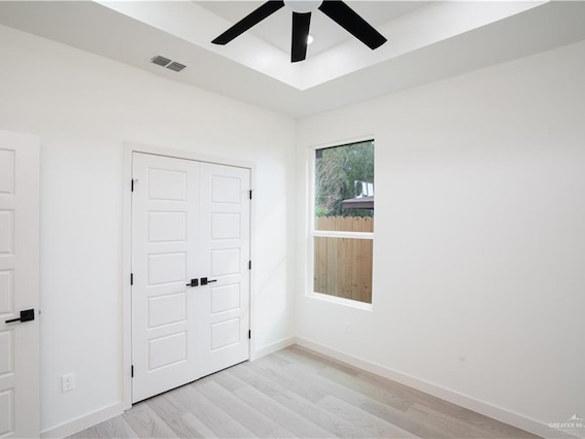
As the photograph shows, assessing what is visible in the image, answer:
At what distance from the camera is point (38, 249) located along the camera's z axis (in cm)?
204

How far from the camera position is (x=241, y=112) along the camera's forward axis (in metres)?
3.45

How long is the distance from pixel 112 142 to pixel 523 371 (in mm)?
3677

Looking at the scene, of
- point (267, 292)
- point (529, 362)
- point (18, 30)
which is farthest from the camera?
point (267, 292)

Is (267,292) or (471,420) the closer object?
(471,420)

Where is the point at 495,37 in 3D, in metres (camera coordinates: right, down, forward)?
(1.40, -1.25, 2.27)

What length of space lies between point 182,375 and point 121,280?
43.5 inches

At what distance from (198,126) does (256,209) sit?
1098mm

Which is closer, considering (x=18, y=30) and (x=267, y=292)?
(x=18, y=30)

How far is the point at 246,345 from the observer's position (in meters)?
3.54

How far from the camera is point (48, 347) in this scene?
7.17 ft

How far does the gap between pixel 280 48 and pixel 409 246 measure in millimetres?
2226

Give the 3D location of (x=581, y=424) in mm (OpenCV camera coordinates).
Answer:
(2001, 1420, 2318)

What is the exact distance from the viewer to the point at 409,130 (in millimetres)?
3151

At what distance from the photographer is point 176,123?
2897 mm

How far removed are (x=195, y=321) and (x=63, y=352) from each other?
1.08m

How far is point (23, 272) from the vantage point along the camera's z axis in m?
1.98

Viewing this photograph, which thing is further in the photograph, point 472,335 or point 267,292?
point 267,292

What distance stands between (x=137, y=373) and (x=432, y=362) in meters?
2.61

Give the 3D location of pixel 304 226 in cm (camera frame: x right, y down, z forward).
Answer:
(14, 8, 403)

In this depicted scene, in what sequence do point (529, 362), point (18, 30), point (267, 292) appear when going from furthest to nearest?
point (267, 292), point (529, 362), point (18, 30)

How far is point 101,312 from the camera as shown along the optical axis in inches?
96.5

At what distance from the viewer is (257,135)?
3.63m
